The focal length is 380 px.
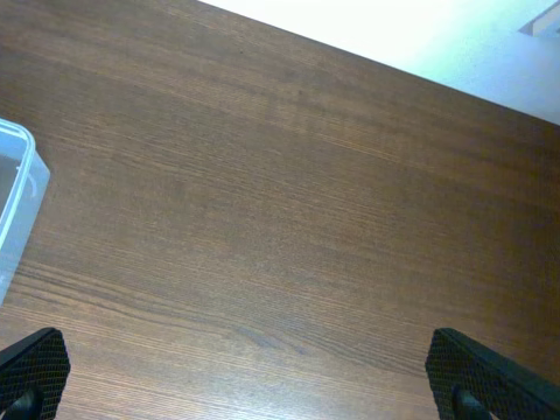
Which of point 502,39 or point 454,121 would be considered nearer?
point 502,39

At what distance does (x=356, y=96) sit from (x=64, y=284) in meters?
0.454

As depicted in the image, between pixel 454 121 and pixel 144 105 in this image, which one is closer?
pixel 144 105

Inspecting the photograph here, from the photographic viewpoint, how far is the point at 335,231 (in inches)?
19.85

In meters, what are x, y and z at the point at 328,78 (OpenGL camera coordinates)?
(0.068, 0.187, -0.549)

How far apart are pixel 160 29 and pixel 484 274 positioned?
55.9 cm

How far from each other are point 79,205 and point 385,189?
1.297ft

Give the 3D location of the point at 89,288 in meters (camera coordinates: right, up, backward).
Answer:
(-0.212, -0.088, -0.401)

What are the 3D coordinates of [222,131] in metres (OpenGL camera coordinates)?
(-0.075, 0.102, -0.485)

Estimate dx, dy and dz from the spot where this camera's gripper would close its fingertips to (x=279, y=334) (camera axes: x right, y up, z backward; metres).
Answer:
(0.008, -0.114, -0.361)

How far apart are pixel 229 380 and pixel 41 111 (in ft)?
1.263

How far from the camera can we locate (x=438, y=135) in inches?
23.04

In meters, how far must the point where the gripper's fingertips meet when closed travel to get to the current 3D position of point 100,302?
0.368

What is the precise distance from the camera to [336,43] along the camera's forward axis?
0.558m

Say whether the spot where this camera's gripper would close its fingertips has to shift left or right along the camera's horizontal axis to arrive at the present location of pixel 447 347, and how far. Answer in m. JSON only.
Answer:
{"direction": "right", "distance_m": 0.048}

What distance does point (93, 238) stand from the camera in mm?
413

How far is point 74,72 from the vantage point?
0.442 metres

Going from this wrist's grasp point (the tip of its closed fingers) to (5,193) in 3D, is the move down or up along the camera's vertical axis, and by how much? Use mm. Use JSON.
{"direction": "up", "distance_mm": 53}

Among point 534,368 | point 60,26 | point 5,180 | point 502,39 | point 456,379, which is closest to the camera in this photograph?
point 456,379

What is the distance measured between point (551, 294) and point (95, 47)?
721mm

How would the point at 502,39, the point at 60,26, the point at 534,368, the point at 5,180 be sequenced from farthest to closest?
the point at 534,368
the point at 502,39
the point at 60,26
the point at 5,180

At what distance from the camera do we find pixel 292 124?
51.7cm

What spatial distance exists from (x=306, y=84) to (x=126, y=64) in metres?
0.242

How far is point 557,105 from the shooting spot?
614mm

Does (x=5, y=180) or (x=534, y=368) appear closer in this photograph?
(x=5, y=180)

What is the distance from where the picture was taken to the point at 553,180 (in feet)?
2.084

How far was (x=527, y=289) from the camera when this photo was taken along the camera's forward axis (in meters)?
0.577
